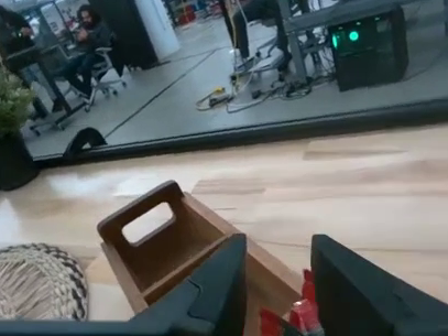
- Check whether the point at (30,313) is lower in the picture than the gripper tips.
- Yes.
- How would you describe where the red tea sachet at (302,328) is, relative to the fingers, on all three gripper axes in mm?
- Right by 12 mm / down by 46 mm / forward by 15 mm.
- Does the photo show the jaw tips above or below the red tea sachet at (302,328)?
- Above.
